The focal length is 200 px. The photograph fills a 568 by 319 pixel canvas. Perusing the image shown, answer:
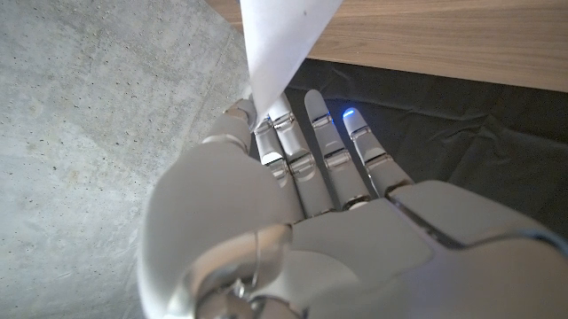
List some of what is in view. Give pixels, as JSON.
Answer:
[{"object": "sheet", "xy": [283, 40]}]

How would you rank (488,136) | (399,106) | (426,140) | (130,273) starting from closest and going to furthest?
(488,136) → (426,140) → (399,106) → (130,273)

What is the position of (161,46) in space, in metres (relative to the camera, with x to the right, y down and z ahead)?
(-0.440, -0.401, 0.698)

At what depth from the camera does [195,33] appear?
2.415 feet

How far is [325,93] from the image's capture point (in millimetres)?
587

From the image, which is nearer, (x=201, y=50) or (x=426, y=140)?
(x=426, y=140)

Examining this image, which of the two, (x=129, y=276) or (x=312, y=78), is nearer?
(x=312, y=78)

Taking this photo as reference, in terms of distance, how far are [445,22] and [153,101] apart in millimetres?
855

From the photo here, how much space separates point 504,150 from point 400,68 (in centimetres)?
24.0

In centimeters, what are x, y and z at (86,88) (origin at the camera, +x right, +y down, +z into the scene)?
(-64.1, -24.1, 63.5)

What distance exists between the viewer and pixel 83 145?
67.4 centimetres

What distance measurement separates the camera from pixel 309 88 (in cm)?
63.7

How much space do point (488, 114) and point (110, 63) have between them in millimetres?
995

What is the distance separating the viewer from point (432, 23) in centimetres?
30.5

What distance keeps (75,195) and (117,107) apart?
32.6 cm

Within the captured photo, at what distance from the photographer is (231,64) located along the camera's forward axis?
2.726 feet

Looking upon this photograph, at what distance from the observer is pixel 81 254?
0.752 m

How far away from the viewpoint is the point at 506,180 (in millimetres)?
294
